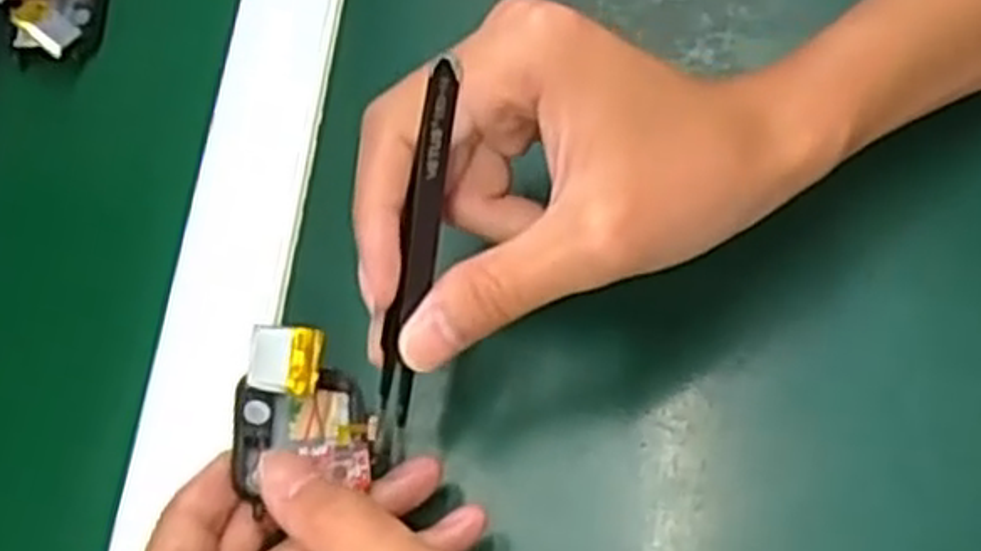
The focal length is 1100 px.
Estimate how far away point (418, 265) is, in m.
0.300
